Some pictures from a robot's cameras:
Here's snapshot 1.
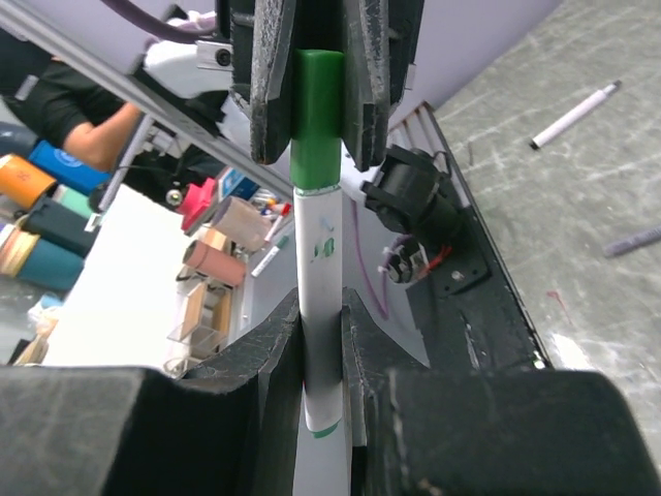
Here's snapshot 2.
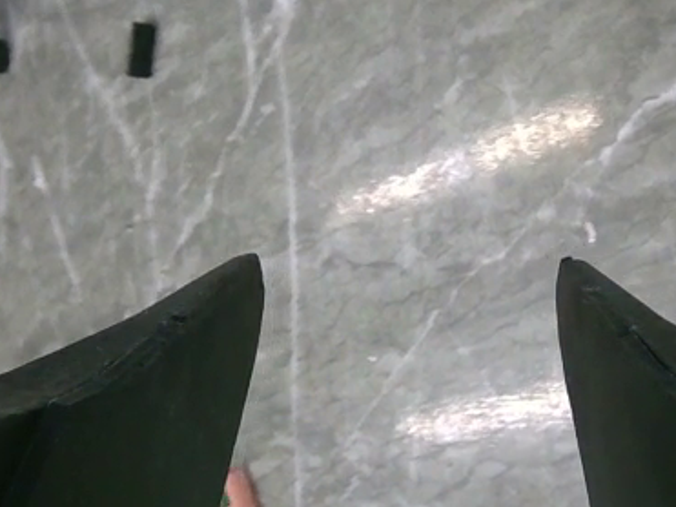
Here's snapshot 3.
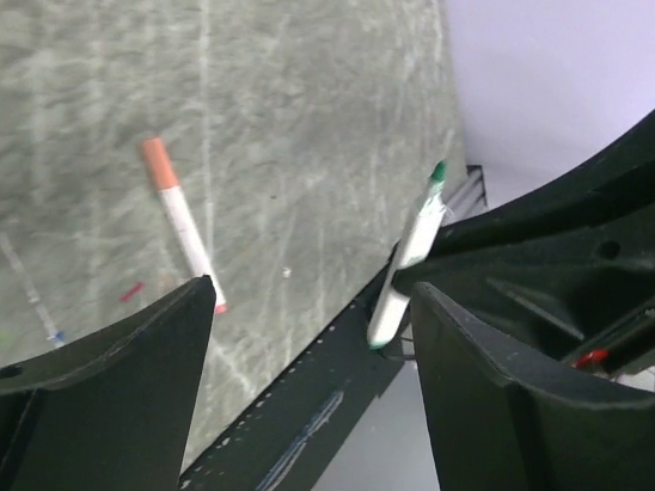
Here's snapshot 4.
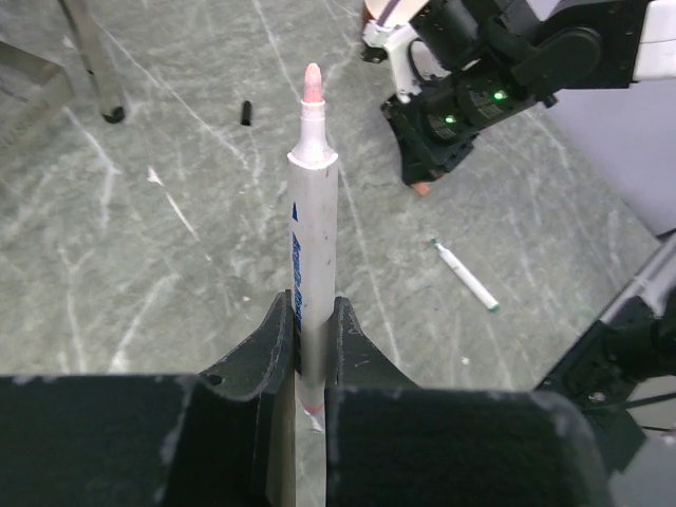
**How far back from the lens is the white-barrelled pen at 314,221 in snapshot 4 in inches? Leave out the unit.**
4.0

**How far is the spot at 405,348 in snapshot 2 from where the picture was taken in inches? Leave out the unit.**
13.6

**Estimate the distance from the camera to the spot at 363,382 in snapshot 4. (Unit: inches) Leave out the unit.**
2.9

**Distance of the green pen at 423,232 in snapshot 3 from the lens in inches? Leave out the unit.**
7.0

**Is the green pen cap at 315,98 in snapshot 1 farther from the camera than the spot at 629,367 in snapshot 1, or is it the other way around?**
spot at 629,367 in snapshot 1

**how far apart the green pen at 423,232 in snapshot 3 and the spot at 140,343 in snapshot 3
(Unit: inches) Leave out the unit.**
4.5

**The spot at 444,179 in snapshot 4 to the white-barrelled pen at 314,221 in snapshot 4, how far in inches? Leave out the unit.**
18.9

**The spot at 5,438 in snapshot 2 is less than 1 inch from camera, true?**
no

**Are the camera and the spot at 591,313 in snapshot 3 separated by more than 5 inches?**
yes

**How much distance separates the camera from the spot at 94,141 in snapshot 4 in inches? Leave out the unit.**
16.6

